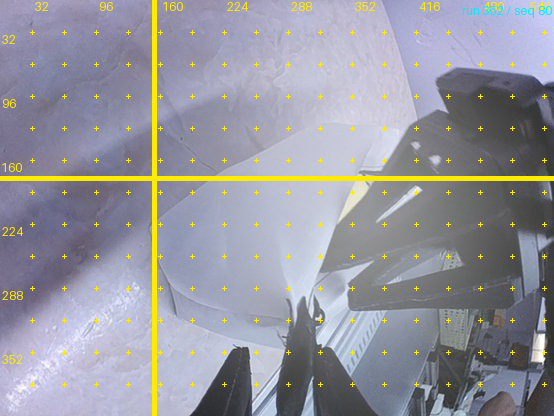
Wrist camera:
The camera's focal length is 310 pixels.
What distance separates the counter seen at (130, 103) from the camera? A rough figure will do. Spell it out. fifteen centimetres
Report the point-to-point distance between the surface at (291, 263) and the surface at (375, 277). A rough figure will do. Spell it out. six centimetres
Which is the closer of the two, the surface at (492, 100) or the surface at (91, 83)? the surface at (492, 100)
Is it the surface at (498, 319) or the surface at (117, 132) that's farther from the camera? the surface at (498, 319)
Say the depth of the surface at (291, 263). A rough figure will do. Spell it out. ten centimetres
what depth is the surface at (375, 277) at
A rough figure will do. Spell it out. thirteen centimetres
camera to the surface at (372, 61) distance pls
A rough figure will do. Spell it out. thirty-nine centimetres
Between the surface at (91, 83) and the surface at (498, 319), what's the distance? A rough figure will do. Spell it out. four hundred thirty-two centimetres
